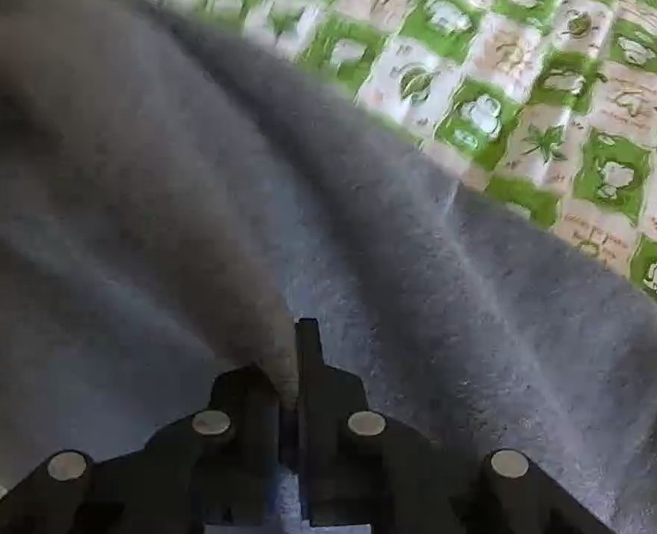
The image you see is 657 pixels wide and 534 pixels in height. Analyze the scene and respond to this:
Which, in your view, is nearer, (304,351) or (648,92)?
(304,351)

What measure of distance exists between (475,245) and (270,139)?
0.251 feet

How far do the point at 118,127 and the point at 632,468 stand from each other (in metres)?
0.21

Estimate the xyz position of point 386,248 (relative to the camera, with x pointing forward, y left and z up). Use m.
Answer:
(0.127, -0.016, 0.005)

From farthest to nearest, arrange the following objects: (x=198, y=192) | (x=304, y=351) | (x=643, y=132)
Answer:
(x=643, y=132) > (x=198, y=192) > (x=304, y=351)

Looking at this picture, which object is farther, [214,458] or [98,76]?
[98,76]

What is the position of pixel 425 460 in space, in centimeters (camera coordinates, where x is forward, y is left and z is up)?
(7.3, -1.7, -3.3)

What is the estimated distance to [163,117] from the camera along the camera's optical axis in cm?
13.1

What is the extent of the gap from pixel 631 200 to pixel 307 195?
161 millimetres

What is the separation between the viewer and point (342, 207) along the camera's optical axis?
13.1 cm

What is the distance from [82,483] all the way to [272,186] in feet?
0.31

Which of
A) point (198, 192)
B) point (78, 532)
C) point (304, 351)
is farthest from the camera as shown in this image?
point (198, 192)

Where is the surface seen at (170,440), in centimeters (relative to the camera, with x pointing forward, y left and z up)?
(7.5, 2.7, -3.1)

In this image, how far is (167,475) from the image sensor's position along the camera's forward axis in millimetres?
67

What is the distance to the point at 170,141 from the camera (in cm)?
12.9

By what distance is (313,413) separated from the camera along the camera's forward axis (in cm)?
8.8

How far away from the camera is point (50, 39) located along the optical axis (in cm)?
13.4

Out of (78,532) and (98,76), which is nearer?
(78,532)

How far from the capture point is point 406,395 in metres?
0.13

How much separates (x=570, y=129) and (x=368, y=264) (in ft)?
0.49

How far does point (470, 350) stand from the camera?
0.401 feet

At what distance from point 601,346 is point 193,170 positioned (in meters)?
0.15

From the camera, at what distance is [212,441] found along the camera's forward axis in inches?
3.00
